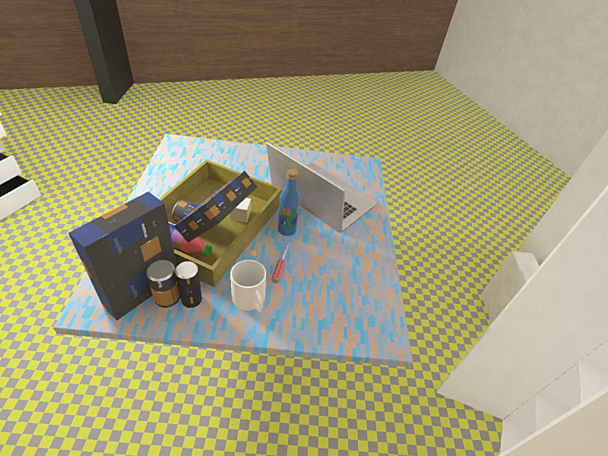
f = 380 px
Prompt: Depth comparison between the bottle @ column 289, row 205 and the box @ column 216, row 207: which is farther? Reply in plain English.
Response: The bottle, by depth.

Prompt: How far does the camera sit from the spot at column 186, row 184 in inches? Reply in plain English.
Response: The depth is 50.0 inches.

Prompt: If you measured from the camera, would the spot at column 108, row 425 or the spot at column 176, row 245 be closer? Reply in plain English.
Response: The spot at column 176, row 245 sits closer.

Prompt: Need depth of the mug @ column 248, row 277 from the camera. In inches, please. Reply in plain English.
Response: 41.7 inches from the camera.

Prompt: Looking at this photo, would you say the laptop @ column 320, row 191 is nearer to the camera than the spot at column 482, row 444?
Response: Yes

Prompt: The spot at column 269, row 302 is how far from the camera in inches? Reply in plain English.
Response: Its depth is about 41.0 inches.

